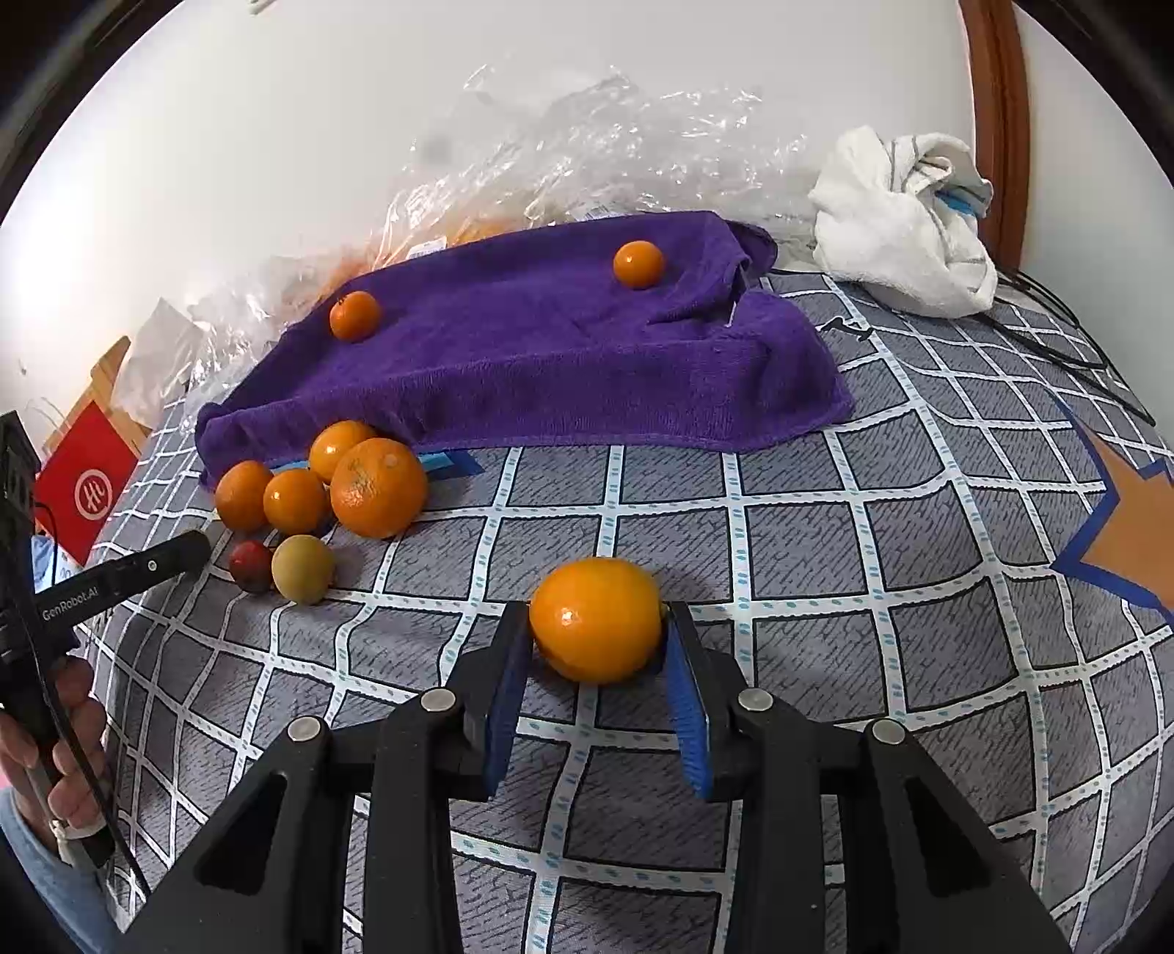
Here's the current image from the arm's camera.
Question: Horizontally speaking, is the pale yellow fruit near (303, 561) between the orange near (596, 610) and the left edge of the image?
(A) yes (B) no
Answer: (A)

Question: Scanning the photo from its left edge to its right, does the centre come before or after the pale yellow fruit near (303, 561)?
(A) before (B) after
Answer: (B)

Question: Which half of the frame is the worse place to drop a tool that must not touch the part of the white cloth near (890, 227), right or left?
(A) right (B) left
Answer: (A)

